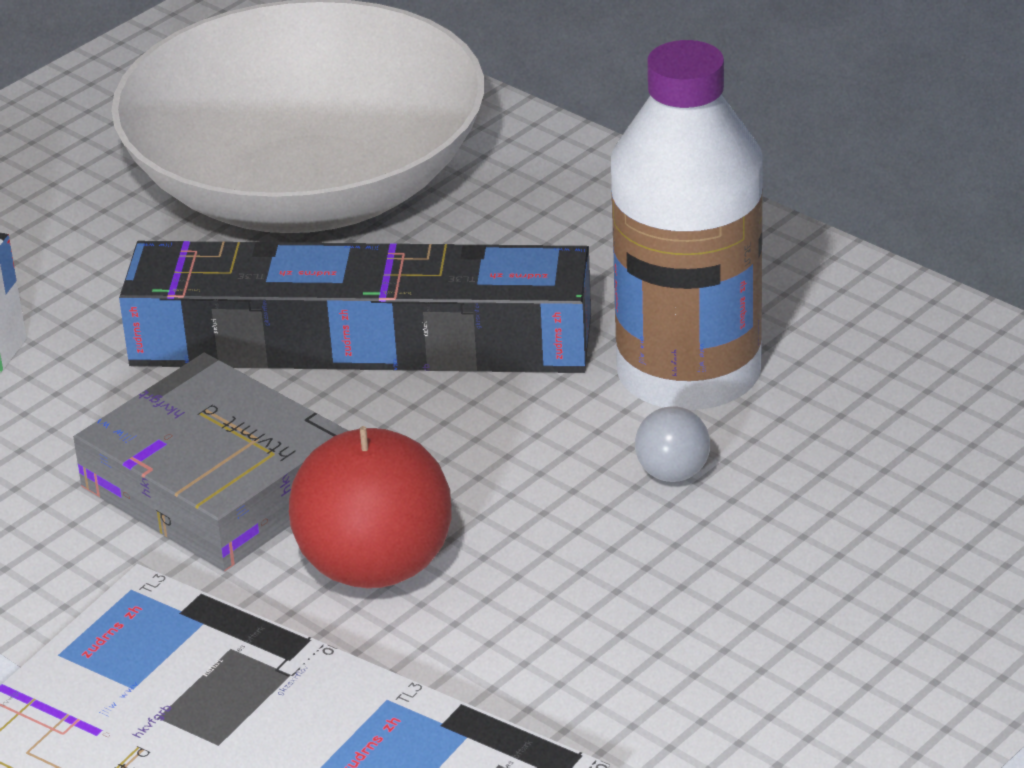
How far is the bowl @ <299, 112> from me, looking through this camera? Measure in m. 1.46 metres
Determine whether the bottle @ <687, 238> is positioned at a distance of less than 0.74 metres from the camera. No
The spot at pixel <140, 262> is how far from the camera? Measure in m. 1.31 metres
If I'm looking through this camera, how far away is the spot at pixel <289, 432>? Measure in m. 1.23 metres
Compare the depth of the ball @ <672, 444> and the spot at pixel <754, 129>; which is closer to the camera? The ball @ <672, 444>
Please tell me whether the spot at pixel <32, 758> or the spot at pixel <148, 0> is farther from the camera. The spot at pixel <148, 0>
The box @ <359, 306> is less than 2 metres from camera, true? Yes
